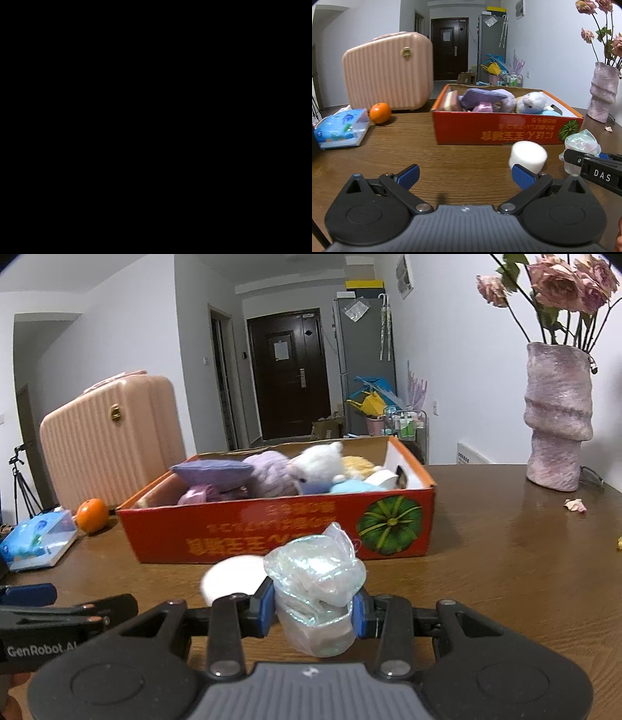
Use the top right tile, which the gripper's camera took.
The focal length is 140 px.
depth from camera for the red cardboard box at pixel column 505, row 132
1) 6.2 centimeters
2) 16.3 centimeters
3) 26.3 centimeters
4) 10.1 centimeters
3

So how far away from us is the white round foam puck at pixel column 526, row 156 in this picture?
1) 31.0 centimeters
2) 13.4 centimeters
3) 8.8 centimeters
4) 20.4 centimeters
4

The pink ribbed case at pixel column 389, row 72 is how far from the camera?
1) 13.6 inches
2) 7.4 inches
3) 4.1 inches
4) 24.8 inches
1

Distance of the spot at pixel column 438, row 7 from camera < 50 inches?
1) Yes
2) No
2

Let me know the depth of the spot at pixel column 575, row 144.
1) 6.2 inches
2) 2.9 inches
1

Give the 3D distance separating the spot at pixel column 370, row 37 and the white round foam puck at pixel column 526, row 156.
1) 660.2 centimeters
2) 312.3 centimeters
2

